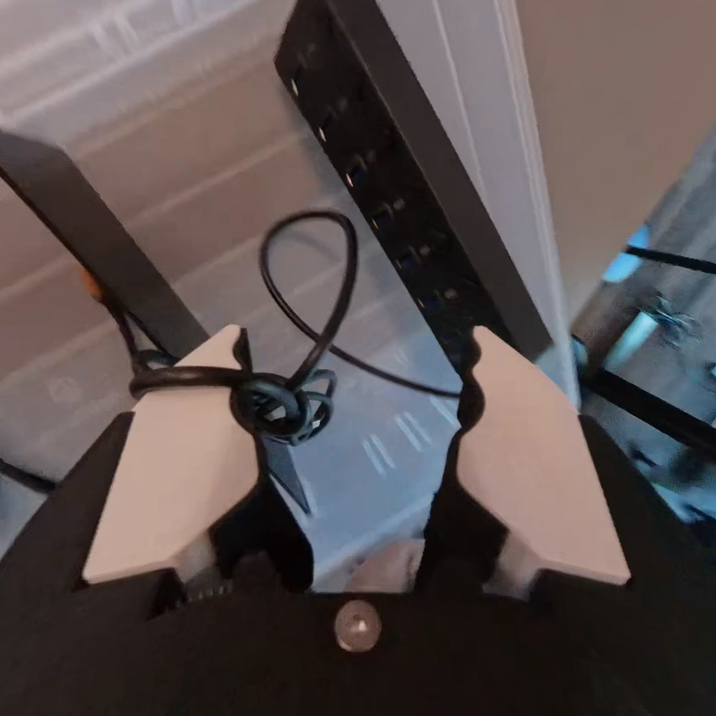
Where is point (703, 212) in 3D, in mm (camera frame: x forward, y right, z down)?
(1309, 1146, -490)

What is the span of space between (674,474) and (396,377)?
246.8 cm

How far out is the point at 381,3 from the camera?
146mm

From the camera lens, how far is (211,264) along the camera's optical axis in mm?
205

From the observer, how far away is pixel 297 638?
0.049m

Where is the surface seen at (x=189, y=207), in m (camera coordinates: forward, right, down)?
(0.190, -0.082, -0.074)

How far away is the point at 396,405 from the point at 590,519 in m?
0.189

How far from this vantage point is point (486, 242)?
0.531 ft

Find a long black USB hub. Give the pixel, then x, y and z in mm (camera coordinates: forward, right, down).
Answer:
(401, 168), at (155, 17, -76)

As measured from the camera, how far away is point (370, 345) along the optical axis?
256mm

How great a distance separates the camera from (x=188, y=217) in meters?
0.192

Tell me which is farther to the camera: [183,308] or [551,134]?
[551,134]

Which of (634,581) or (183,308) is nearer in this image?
(634,581)

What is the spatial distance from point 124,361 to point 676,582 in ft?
0.760

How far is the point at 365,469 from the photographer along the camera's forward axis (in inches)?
8.74

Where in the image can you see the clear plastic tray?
(172,50)

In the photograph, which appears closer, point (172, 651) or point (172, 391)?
point (172, 651)

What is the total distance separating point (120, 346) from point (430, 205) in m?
0.170

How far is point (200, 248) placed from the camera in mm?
199
